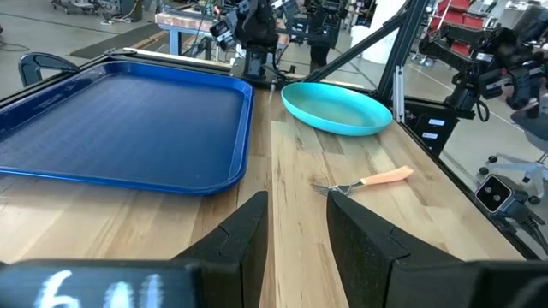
The tray located at 139,125: still ahead of the fingertips after they advance 0.2 meters in the direction they face?
=> Yep
Is the gap between the fingertips and the fork located at 398,174 smaller than 0.5 meters?
=> Yep
Tell me which way, left or right, the TCP should go for the tray located at 139,125.
=> Left
